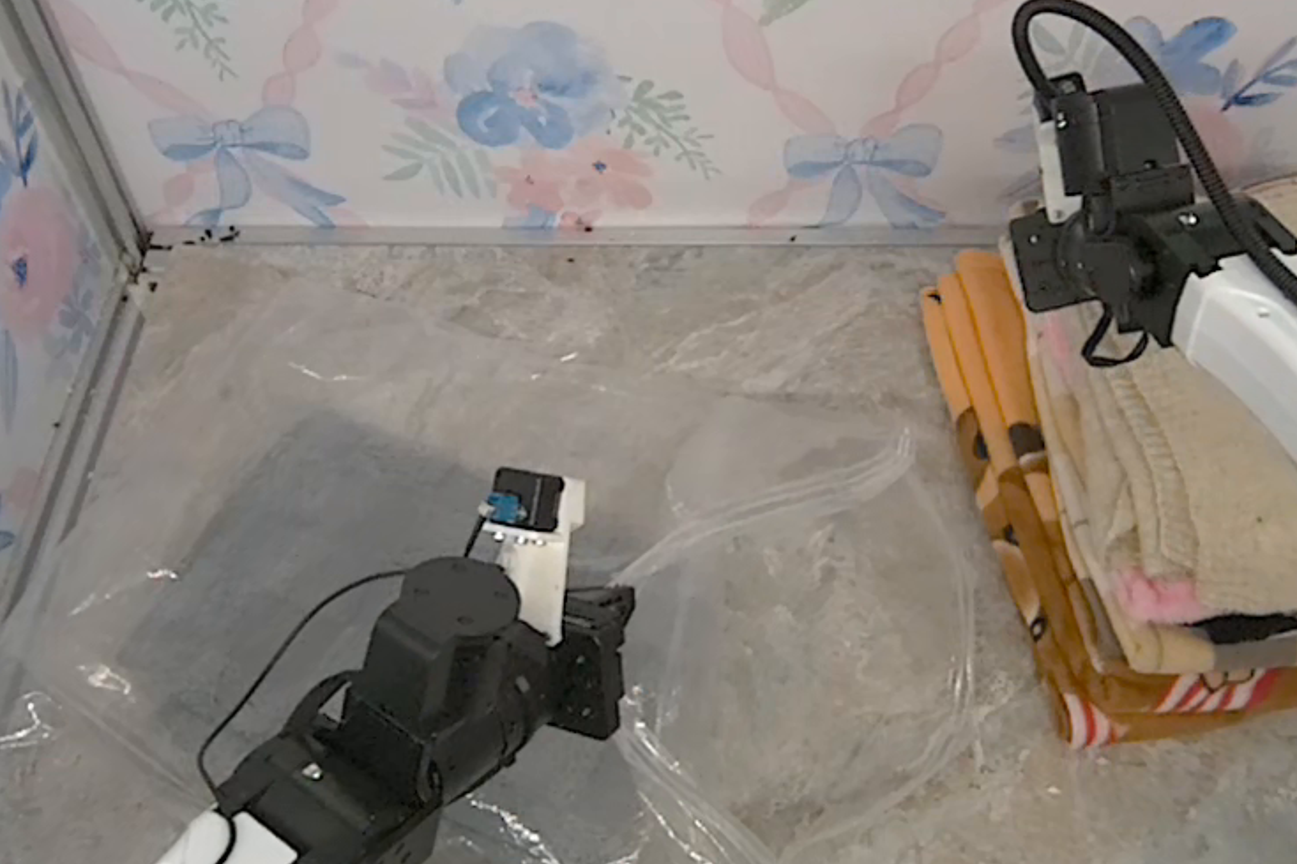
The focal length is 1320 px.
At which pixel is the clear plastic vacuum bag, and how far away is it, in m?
(806, 610), 0.995 m
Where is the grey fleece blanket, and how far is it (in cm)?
(281, 520), 98.9 cm
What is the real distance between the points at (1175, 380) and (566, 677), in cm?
46.4
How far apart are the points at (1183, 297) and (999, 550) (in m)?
0.37
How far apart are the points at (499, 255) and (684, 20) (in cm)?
28.2
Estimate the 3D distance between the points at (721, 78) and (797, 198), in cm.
15.8
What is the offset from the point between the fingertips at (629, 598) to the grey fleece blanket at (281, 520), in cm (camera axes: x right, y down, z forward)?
-26.8, -2.8, 17.6
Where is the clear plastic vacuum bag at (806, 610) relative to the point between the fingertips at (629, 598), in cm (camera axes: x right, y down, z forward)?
12.6, 4.0, 18.2
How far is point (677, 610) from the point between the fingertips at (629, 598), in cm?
6.8
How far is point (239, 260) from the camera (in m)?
1.23
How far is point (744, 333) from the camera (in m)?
1.17
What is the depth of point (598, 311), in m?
1.18
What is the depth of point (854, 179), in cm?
123.7
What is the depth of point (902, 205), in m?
1.26
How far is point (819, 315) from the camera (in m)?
1.18
